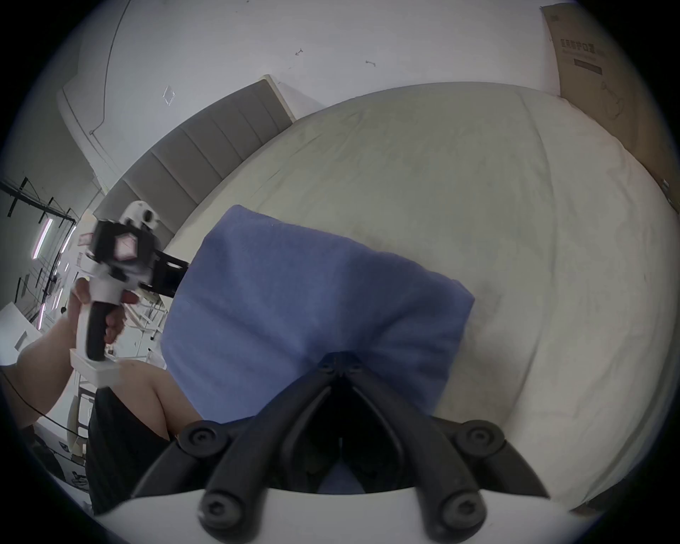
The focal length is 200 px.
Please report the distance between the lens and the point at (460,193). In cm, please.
about 15.8 centimeters
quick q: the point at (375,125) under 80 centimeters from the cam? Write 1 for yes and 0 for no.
1
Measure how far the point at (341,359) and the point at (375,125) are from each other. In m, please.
about 0.445 meters
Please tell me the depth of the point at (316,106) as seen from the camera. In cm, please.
about 92.7 centimeters
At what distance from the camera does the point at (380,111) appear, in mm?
about 424 millimeters
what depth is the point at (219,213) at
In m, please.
about 0.436 meters
